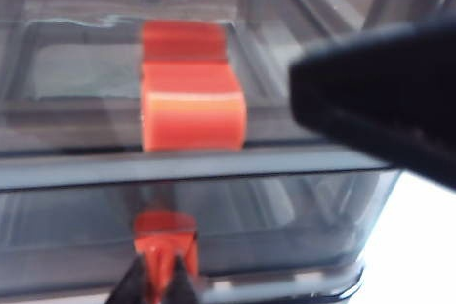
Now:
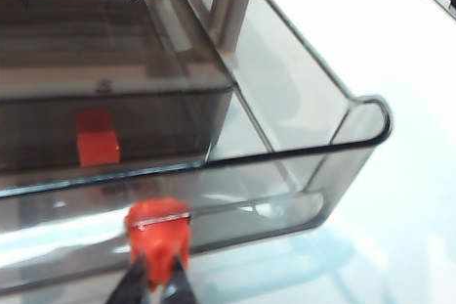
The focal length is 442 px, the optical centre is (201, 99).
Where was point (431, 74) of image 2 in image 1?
out of view
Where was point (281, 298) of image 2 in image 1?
out of view
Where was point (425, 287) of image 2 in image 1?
out of view
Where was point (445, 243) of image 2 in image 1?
out of view
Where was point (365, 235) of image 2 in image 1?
out of view
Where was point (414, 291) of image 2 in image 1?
out of view
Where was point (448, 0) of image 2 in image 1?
out of view
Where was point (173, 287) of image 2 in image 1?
on the gripper
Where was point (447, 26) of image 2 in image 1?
out of view
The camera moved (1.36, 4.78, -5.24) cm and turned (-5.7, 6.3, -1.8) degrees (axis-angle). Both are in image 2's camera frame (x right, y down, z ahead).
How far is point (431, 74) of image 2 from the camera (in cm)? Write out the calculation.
In image 1: out of view, so can't triangulate
Depth: about 34.5 cm
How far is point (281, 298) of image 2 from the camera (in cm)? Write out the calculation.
In image 1: out of view, so can't triangulate
Depth: about 17.8 cm
